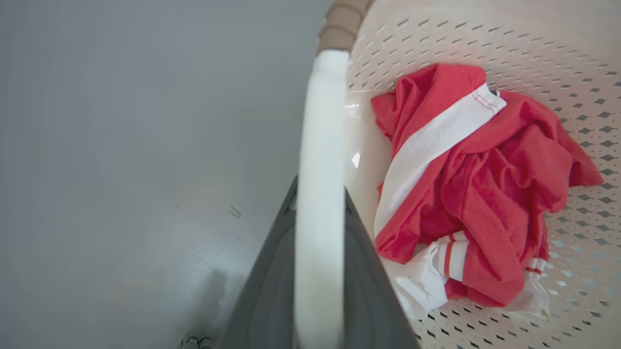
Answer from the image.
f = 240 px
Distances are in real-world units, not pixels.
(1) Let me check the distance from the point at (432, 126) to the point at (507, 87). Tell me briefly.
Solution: Roughly 92 millimeters in a straight line.
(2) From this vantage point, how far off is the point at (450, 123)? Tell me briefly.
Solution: It's about 160 millimeters away.
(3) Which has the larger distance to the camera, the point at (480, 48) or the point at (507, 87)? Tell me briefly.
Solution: The point at (507, 87) is the more distant one.
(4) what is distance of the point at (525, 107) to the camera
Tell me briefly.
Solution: Depth: 173 millimeters.
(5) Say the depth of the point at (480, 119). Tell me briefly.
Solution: It's about 162 millimeters away.
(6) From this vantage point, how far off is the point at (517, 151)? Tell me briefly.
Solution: Its depth is about 165 millimeters.
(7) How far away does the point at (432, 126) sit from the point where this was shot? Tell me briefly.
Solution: Approximately 161 millimeters.
